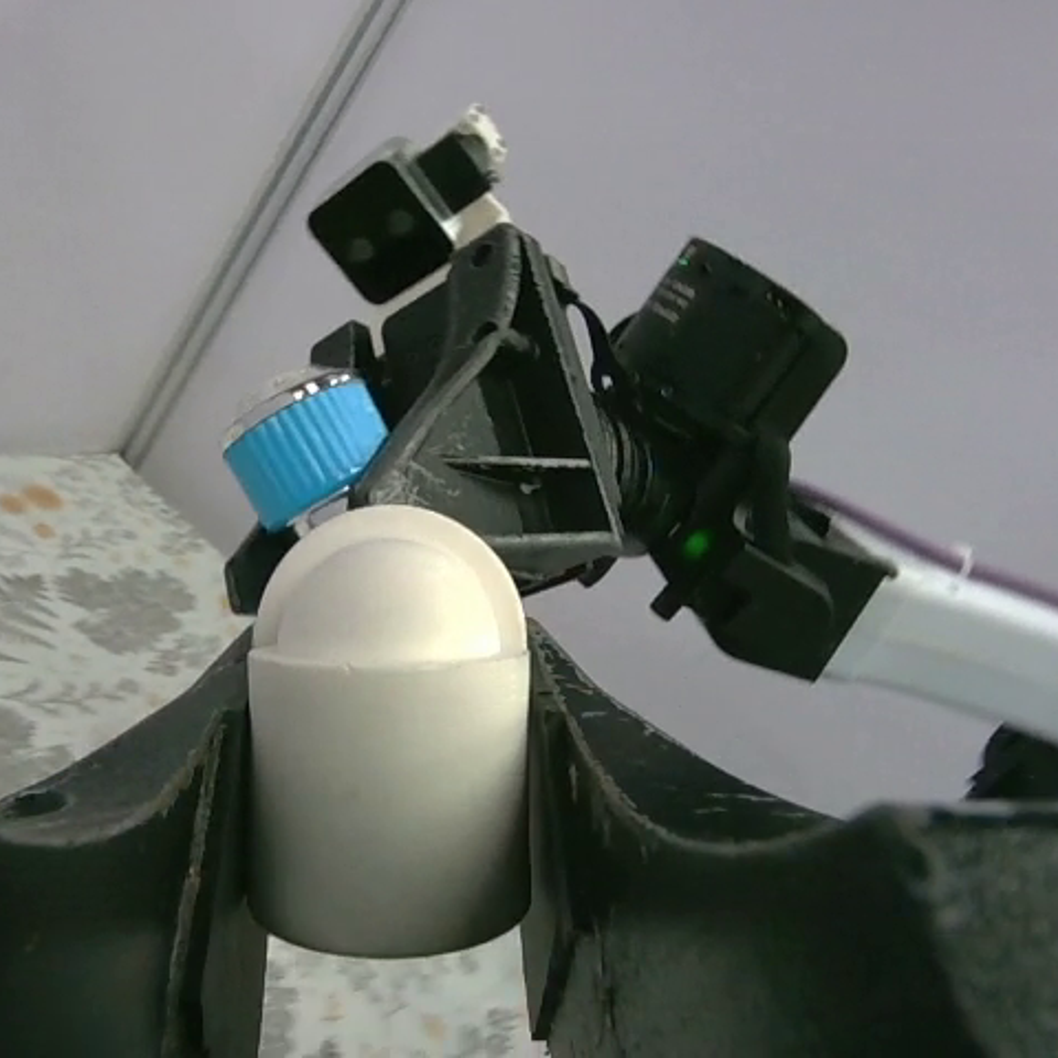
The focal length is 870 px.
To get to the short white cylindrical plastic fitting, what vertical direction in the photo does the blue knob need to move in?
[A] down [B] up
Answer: A
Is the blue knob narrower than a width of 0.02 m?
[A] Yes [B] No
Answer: B
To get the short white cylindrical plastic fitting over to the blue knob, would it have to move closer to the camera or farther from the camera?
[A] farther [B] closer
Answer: A
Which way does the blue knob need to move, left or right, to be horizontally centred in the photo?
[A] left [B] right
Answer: B
